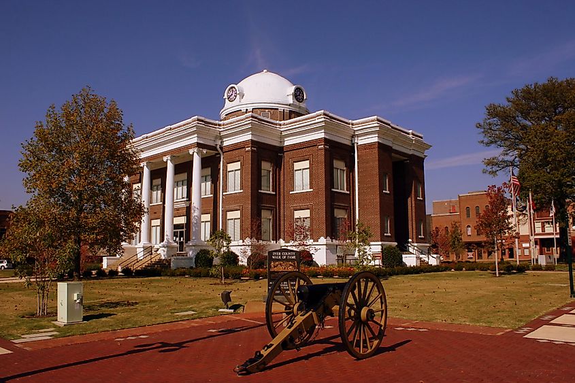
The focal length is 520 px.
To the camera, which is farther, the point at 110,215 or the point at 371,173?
the point at 371,173

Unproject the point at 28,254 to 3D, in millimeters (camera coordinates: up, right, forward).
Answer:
(-1850, -7640, 15398)

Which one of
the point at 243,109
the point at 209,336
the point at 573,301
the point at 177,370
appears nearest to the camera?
the point at 177,370

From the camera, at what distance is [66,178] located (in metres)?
30.8

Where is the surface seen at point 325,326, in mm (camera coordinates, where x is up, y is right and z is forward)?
(-3372, 949, 12977)

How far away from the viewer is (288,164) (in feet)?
131

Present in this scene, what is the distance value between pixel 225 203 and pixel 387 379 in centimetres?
3274

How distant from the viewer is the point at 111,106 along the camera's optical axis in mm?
32781

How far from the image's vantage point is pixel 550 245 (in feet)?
248

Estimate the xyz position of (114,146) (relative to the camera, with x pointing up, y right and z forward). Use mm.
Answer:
(2758, -10612, 32000)

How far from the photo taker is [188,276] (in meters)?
33.2

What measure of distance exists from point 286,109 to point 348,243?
2017 centimetres

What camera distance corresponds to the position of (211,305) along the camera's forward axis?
58.5 ft

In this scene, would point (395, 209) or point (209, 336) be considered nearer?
point (209, 336)

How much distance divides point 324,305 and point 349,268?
2089cm

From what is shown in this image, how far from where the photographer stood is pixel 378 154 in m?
38.9

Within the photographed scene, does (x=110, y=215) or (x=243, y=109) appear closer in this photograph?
(x=110, y=215)

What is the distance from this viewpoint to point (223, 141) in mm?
40562

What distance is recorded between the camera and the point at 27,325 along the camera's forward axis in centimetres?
1365

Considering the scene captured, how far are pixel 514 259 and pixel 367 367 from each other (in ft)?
248

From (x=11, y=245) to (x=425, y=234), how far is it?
34170 mm

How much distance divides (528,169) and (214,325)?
1058 inches

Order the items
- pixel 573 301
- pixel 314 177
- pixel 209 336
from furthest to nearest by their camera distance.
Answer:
1. pixel 314 177
2. pixel 573 301
3. pixel 209 336
